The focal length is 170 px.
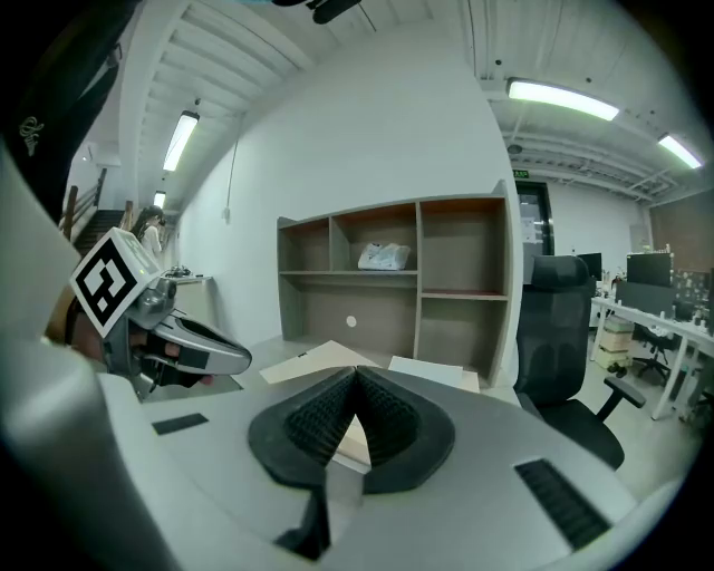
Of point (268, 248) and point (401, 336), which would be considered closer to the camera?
point (401, 336)

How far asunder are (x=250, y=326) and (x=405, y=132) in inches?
62.71

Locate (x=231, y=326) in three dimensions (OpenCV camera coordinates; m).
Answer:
(-1.243, 0.404, 1.445)

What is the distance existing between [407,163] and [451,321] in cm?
62.9

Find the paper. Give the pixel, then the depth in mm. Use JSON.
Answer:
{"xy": [430, 371], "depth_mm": 426}

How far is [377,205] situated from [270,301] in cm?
90.6

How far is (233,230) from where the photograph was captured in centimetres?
124.8

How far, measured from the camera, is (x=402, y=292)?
2.062ft

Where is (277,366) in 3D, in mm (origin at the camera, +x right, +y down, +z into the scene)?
(-234, 241, 450)

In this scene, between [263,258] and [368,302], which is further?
[263,258]

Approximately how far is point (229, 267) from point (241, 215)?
1.618ft

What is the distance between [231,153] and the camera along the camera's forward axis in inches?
49.99

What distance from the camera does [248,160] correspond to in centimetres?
109.8

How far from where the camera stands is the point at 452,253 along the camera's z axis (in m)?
0.531

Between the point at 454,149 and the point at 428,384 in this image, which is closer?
the point at 428,384

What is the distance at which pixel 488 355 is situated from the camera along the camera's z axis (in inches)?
18.80

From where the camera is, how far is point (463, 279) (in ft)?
1.712

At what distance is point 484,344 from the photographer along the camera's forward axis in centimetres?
50.1
